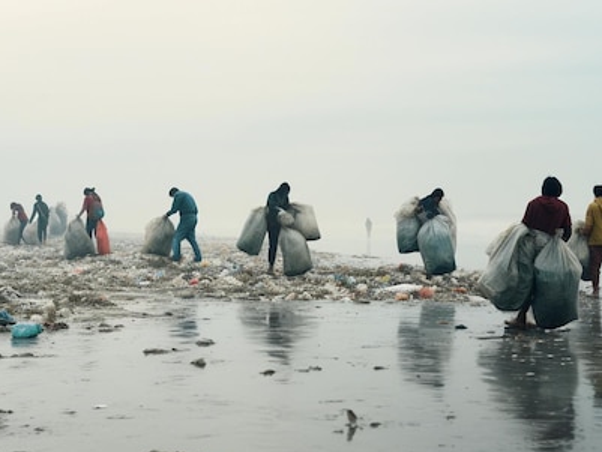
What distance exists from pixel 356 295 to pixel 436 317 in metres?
2.82

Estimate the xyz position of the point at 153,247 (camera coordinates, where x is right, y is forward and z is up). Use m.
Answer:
(-2.94, 19.64, -0.42)

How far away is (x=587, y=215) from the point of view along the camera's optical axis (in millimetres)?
14032

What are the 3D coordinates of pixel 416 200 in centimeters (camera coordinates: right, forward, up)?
(189, 1596, 42)

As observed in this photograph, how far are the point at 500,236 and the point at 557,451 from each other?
5.33 metres

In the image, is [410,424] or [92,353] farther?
[92,353]

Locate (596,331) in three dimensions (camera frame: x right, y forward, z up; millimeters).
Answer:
(3007, 9907, -1069)

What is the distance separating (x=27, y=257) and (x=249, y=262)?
5911 mm

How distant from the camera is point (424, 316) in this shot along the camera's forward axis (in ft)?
37.3

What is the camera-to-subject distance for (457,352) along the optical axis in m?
8.31

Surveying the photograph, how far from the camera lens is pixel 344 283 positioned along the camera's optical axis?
50.6ft

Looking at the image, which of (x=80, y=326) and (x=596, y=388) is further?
(x=80, y=326)

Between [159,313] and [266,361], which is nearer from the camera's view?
[266,361]

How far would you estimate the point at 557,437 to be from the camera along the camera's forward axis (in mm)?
4992

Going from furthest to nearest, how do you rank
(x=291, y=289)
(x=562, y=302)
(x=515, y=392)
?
(x=291, y=289) > (x=562, y=302) > (x=515, y=392)

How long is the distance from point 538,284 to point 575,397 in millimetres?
3438

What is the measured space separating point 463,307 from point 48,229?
2721 centimetres

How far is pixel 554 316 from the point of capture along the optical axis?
9.49 m

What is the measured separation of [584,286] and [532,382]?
10783 mm

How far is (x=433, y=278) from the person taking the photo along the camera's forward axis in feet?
52.7

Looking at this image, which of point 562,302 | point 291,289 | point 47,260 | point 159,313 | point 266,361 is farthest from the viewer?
point 47,260

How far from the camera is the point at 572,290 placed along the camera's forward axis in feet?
30.8

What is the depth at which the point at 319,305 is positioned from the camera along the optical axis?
12828 mm
